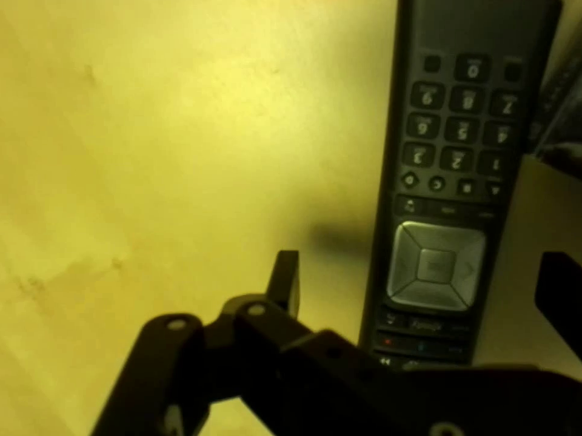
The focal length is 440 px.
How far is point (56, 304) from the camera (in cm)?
20.9
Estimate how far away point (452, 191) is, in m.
0.15
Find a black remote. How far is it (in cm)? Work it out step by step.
Position in the image: (472, 43)
Endpoints: (382, 172), (512, 187)
Size in pixels = sqrt((512 - 382)**2 + (187 - 172)**2) = 131 px
Actual size ~ 4.4 cm
Depth = focal length * actual size / size in pixels = 440 * 4.4 / 131 = 14.8 cm
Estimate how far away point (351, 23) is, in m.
0.16
